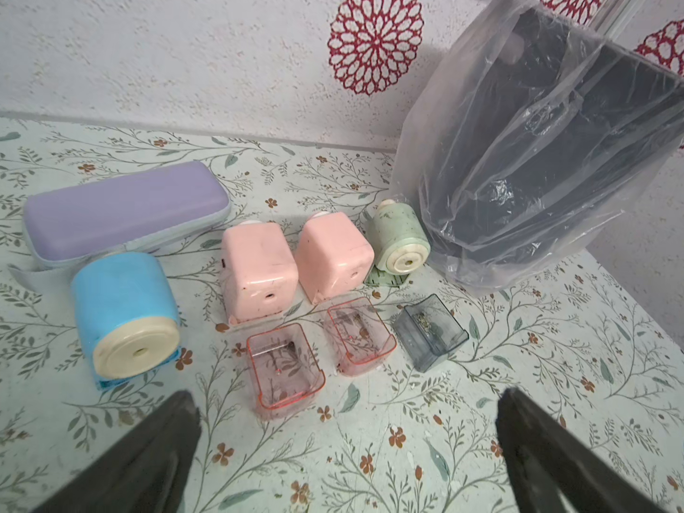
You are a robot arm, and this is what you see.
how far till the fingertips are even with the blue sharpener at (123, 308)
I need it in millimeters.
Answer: About 92 millimeters.
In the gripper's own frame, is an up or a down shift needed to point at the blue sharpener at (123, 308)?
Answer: Shift down.
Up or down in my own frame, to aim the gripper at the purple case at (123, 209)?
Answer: Move the gripper down.
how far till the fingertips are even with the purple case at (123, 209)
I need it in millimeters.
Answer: About 204 millimeters.
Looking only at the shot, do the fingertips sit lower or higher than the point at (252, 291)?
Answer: The fingertips are lower in the shot.
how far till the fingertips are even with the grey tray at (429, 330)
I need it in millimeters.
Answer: About 208 millimeters.
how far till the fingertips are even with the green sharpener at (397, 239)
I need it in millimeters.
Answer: About 230 millimeters.
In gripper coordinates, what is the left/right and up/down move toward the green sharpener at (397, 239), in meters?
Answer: Move 0.044 meters right and 0.076 meters down.
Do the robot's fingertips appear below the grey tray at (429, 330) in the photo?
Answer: Yes.
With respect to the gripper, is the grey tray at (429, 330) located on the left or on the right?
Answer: My answer: right.
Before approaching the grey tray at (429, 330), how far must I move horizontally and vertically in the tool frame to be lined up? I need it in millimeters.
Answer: Move the gripper 83 millimeters right and 173 millimeters down.
